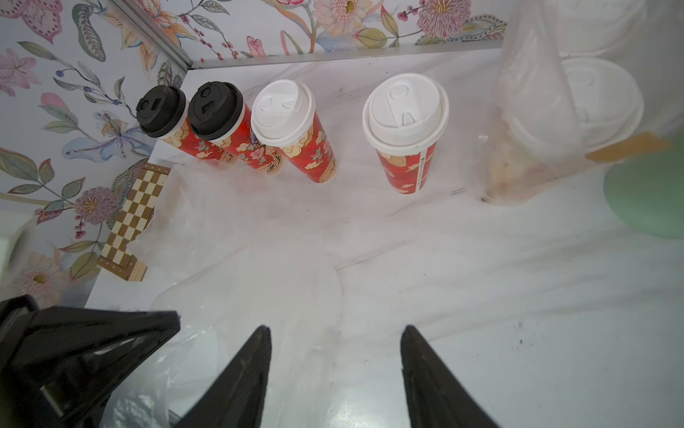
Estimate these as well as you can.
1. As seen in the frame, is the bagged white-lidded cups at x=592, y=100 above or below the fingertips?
above
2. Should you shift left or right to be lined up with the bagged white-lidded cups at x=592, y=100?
right
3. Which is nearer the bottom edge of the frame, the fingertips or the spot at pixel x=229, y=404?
the spot at pixel x=229, y=404
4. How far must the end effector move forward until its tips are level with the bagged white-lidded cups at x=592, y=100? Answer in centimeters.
about 14.7 centimetres
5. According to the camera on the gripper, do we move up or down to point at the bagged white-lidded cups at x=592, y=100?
up
